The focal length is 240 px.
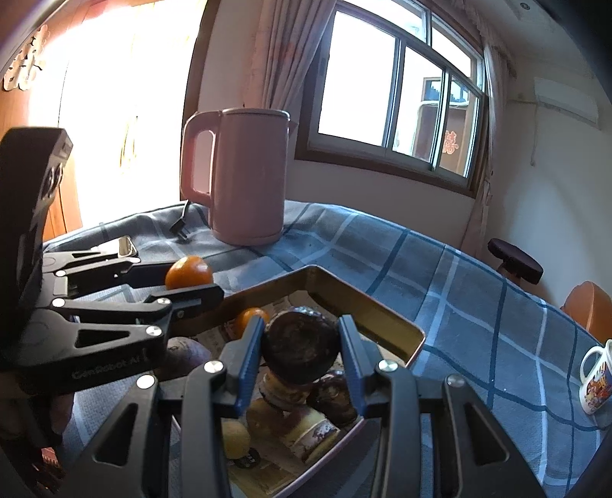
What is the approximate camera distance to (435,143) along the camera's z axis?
4.683ft

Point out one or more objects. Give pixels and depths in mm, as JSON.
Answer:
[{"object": "dark wrinkled fruit", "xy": [300, 347], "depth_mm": 104}]

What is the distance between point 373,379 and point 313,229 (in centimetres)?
37.9

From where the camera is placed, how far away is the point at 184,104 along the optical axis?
773 millimetres

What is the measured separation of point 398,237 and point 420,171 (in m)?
1.403

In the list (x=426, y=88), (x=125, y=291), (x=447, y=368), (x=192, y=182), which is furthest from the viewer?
(x=426, y=88)

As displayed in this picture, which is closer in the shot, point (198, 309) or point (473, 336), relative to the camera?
point (198, 309)

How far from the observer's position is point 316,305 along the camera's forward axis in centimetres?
27.1

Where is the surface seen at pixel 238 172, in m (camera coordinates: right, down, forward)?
(-0.095, -0.142, 0.344)

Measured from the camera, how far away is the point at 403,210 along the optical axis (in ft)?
4.933

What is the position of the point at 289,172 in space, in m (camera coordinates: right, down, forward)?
(-0.047, -0.448, 1.111)

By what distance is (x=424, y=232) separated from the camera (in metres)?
1.708

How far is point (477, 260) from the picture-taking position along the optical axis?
0.319 metres

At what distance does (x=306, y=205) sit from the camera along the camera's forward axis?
1.609ft

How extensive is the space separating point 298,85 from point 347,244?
0.850m

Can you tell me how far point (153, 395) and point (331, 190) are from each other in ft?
4.218

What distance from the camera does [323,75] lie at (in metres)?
0.906

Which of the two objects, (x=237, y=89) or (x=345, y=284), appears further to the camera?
(x=237, y=89)
